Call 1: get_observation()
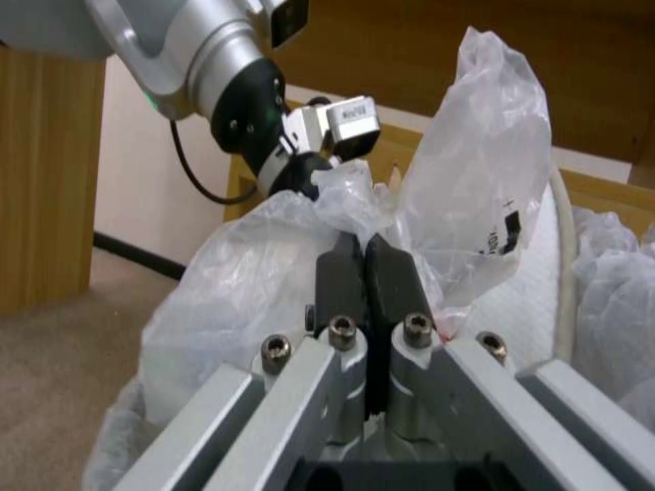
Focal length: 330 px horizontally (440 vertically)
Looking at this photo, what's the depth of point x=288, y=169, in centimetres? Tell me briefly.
24.0 cm from the camera.
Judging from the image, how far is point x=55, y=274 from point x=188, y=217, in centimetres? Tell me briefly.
Estimated: 39.1 cm.
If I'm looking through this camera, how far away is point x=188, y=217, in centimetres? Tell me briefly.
Roughly 116.6 cm.
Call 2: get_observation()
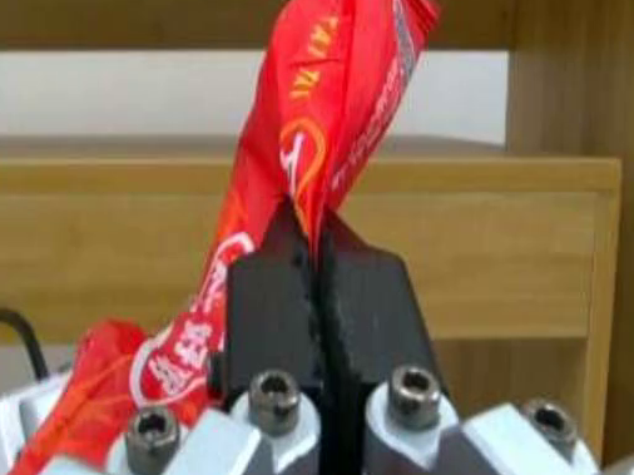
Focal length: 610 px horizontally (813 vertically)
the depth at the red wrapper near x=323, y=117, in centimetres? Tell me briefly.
I'd estimate 14.3 cm.
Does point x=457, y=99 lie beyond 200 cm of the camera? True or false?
false
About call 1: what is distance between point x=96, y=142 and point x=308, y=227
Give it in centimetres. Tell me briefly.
It's about 110.1 cm.
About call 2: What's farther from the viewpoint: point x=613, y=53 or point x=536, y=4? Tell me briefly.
Point x=536, y=4 is farther.
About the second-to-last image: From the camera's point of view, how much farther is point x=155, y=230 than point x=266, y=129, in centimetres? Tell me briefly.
Looks like 96.3 cm.
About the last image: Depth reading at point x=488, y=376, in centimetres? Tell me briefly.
Depth: 57.8 cm.
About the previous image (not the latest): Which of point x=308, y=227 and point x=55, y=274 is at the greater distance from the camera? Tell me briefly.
Point x=55, y=274 sits farther back.
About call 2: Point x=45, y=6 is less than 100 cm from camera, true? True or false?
true
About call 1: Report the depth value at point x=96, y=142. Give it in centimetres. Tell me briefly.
98.2 cm from the camera.
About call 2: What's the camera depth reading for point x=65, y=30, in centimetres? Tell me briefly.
66.1 cm.
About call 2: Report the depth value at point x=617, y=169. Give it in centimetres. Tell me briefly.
It's 42.8 cm away.
